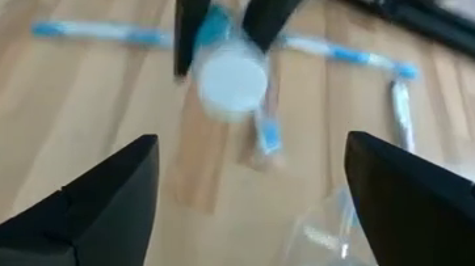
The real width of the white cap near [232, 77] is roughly 23mm.
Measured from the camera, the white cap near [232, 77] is 132mm away.
